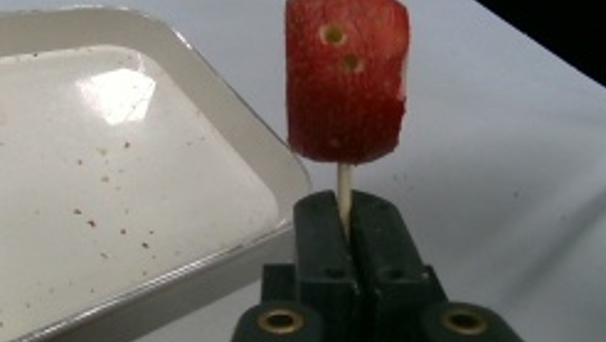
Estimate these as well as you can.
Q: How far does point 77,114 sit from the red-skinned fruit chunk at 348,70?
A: 17.4 cm
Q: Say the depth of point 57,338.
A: It's roughly 15.2 cm from the lens.
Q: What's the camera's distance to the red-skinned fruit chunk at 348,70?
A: Close to 7.6 cm.
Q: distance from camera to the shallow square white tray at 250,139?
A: The camera is 23.1 cm from the shallow square white tray at 250,139.
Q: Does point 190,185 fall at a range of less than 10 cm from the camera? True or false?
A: false
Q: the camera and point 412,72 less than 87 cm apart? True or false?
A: true
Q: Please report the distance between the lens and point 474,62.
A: 39.3 cm, roughly.
